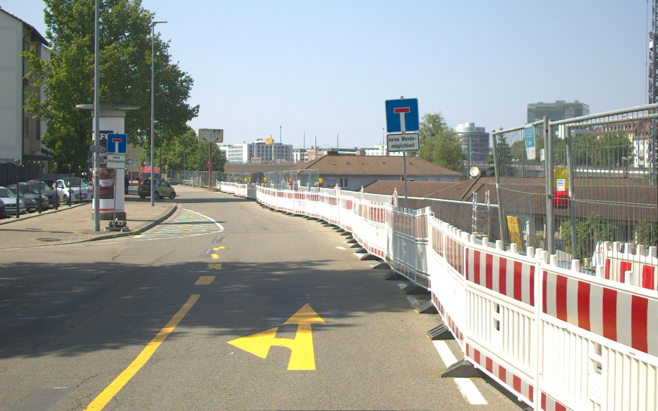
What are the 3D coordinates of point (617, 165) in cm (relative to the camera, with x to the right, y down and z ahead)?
(198, -24, 799)

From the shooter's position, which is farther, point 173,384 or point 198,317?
point 198,317

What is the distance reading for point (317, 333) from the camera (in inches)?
472

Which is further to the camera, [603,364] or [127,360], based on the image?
[127,360]

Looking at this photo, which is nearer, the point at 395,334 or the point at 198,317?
the point at 395,334

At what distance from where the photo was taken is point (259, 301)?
1503 cm

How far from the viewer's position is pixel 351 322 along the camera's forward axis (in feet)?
41.6

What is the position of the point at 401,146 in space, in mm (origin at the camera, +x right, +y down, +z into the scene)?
(1358, -985, 21229)

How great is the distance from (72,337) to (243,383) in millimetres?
3539

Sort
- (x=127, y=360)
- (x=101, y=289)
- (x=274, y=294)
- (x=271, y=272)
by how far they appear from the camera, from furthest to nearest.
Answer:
1. (x=271, y=272)
2. (x=101, y=289)
3. (x=274, y=294)
4. (x=127, y=360)

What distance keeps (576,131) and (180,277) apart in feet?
36.0

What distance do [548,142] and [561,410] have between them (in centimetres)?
349

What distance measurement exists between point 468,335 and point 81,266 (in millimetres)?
12914

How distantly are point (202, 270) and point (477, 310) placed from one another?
1167 cm

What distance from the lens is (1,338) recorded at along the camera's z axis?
12363 mm

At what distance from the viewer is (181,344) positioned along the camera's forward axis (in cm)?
1138

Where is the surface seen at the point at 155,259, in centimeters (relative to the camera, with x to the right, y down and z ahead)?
(-342, 115, 2336)

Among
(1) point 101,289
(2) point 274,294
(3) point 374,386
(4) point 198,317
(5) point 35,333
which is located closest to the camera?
(3) point 374,386

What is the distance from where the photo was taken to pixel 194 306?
14.6 m

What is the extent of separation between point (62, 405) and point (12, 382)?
134cm

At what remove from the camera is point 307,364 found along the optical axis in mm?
10002

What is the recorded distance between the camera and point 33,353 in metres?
11.1

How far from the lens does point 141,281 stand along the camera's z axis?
18.3 meters
